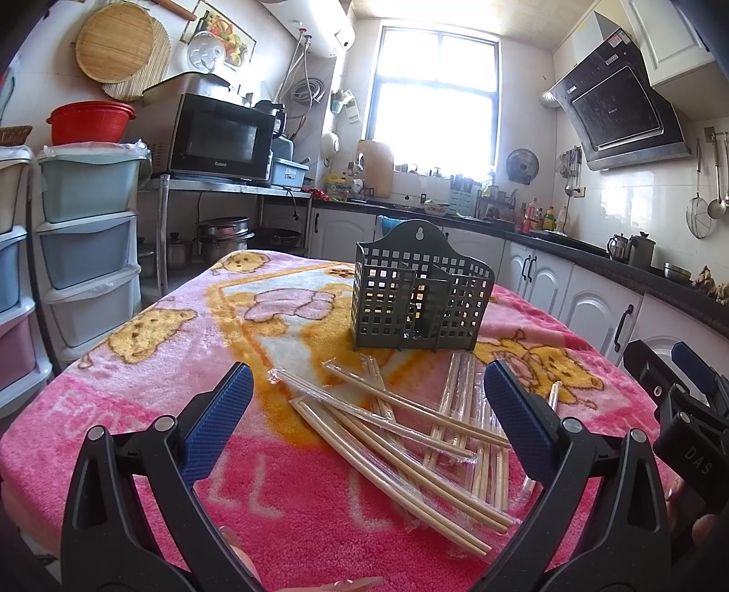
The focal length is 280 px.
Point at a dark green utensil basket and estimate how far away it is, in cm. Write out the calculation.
Location: (421, 294)
Edges: (421, 348), (425, 221)
Apparent size = sqrt((425 - 421)**2 + (348 - 221)**2) = 127 px
Actual size ~ 17.6 cm
Depth = focal length * actual size / apparent size = 280 * 17.6 / 127 = 38.8 cm
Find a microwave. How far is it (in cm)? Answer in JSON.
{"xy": [193, 134], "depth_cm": 65.1}
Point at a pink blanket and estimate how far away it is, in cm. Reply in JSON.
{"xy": [310, 523], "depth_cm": 12.2}
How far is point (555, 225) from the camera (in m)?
1.639
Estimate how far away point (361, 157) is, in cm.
184.5
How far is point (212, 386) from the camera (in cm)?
22.8
